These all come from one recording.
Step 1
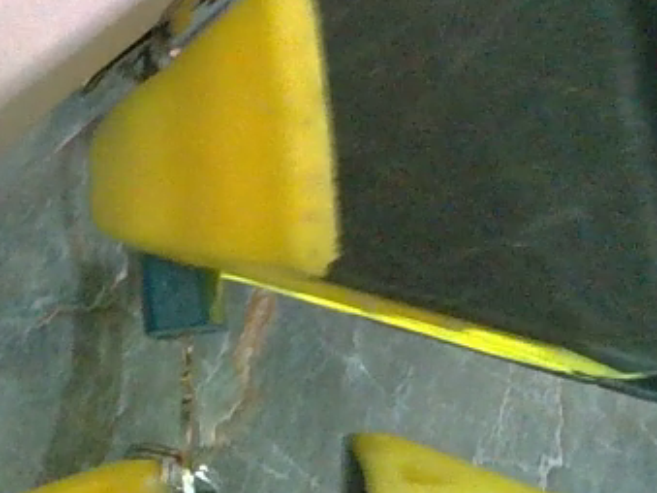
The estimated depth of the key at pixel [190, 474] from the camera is 133 millimeters.
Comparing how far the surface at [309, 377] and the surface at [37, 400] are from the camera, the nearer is the surface at [37, 400].
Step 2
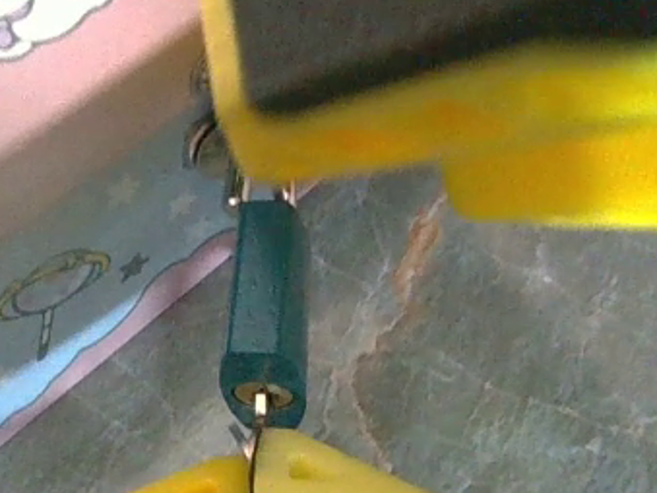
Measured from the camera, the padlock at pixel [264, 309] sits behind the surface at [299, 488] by 23 millimeters.
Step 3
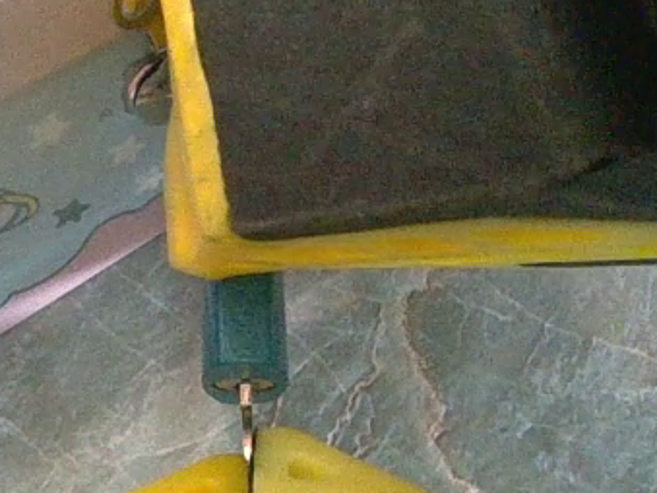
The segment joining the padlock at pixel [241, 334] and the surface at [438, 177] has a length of 52 millimeters.
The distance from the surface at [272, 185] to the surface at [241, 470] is 36 millimeters.
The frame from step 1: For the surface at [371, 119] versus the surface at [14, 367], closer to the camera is the surface at [371, 119].
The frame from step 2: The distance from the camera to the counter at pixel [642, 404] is 153 millimeters.
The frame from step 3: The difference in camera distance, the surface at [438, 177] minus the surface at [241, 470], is -35 millimeters.
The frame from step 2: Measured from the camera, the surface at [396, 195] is 172 millimeters away.
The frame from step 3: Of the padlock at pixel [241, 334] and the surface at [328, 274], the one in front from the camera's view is the padlock at pixel [241, 334].
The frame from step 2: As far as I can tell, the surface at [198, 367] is 151 millimeters from the camera.
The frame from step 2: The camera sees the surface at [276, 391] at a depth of 98 millimeters.
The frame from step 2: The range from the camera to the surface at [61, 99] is 88 millimeters.
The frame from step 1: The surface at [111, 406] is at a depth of 128 millimeters.
